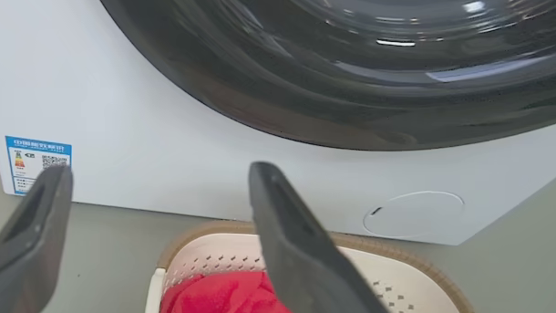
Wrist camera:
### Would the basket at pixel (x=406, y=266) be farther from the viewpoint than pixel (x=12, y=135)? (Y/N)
Y.

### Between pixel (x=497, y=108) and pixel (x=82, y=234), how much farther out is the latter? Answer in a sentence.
Along the optical axis, pixel (x=82, y=234) is offset behind pixel (x=497, y=108) by 7 centimeters.

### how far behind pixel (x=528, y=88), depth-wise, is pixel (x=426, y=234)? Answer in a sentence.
The depth offset of pixel (x=426, y=234) relative to pixel (x=528, y=88) is 25 centimeters.

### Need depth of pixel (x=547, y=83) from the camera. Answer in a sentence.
The z-distance from the camera to pixel (x=547, y=83) is 43 centimeters.

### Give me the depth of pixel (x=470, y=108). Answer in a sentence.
Pixel (x=470, y=108) appears at a camera distance of 43 centimeters.

